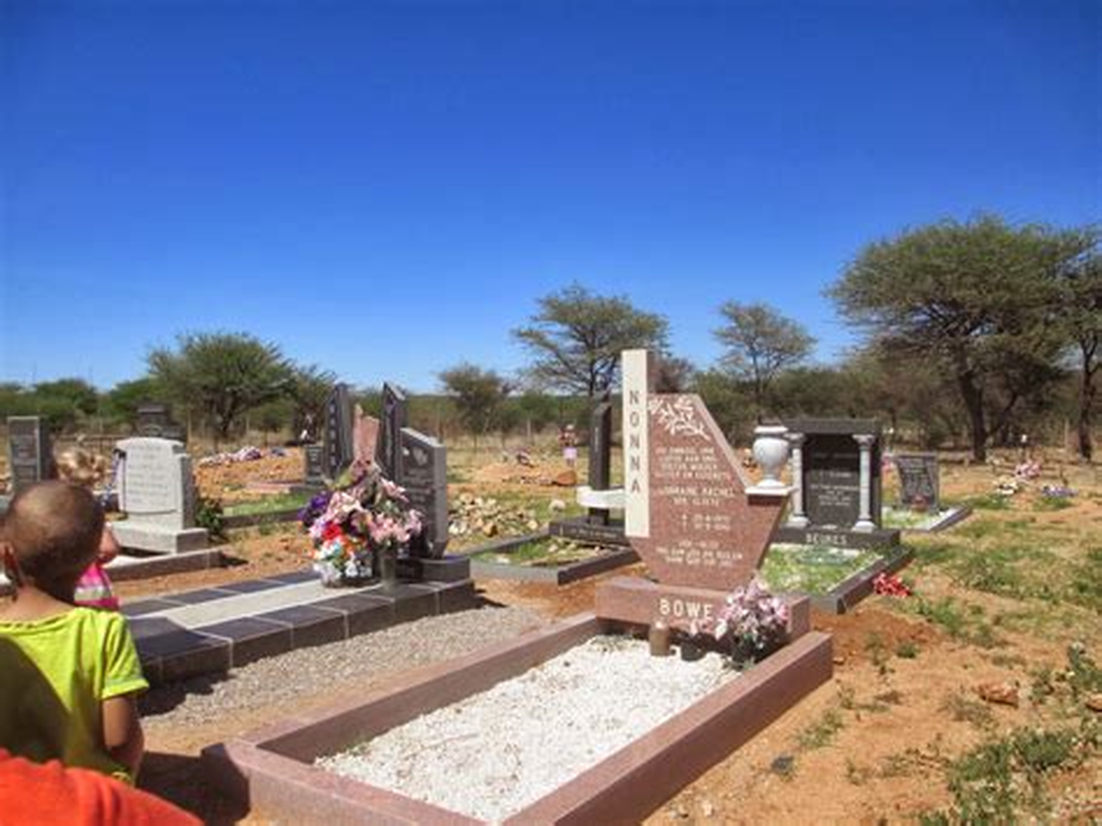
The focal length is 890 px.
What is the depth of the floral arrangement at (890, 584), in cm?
838.3
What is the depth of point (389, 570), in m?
7.846
